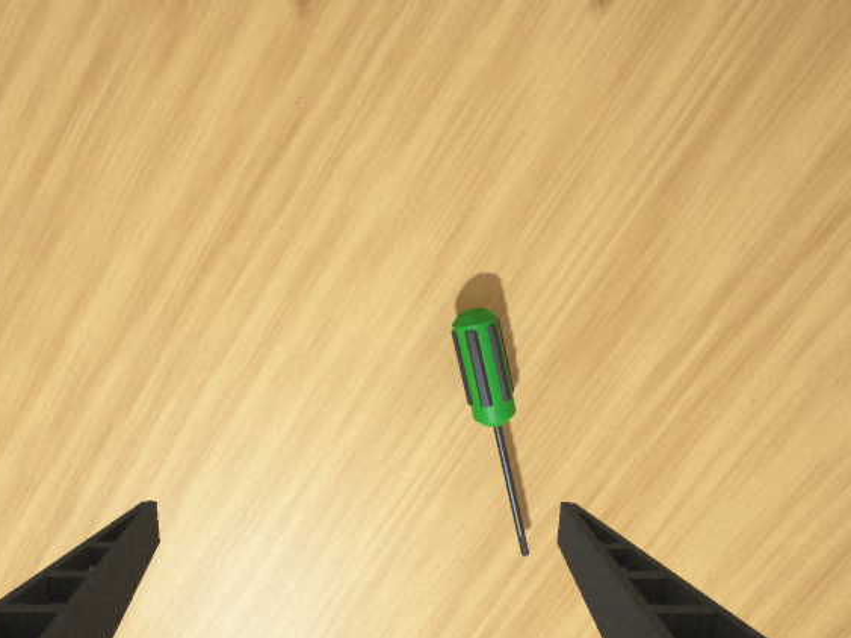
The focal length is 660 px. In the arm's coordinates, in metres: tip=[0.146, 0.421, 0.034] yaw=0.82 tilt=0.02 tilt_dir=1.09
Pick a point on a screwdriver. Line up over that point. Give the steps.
Screwdriver: at (488, 387)
Going straight down, the gripper lands at: (354, 365)
Gap right in the image: about 0.050 m
Gap up in the image: about -0.004 m
Image right, in the arm's axes = (cos(yaw), sin(yaw)) = (cos(0.82), sin(0.82)) = (0.682, 0.731)
Image up, in the arm's axes = (-sin(yaw), cos(yaw)) = (-0.731, 0.682)
Move = gap right * image right + gap up * image up = 0.050 * (0.682, 0.731) + (-0.004) * (-0.731, 0.682) = (0.037, 0.034) m
Goal = tip + move = (0.146, 0.421) + (0.037, 0.034) = (0.183, 0.455) m
Length of the move = sqrt(0.037^2 + 0.034^2) = 0.050 m
Lined up to begin with (within 0.02 m)? 0.050 >= 0.02, so no
